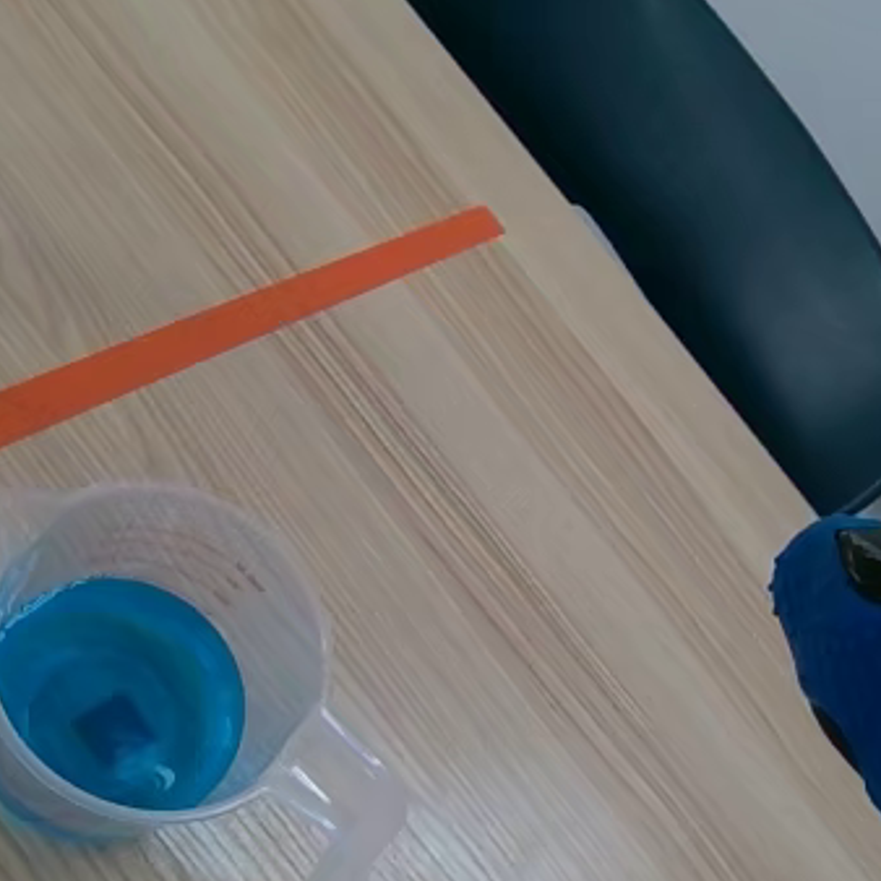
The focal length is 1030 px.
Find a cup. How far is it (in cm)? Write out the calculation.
Location: (175, 540)
Opposite edges: (150, 832), (249, 517)
Apparent size = sqrt((249 - 150)^2 + (832 - 517)^2) = 330 px
Real size ≈ 9.0 cm
Distance from the camera = focal length * real size / apparent size = 1030 * 9.0 / 330 = 28.1 cm
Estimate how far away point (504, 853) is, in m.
0.39
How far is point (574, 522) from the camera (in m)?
0.49
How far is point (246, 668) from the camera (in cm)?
32.4
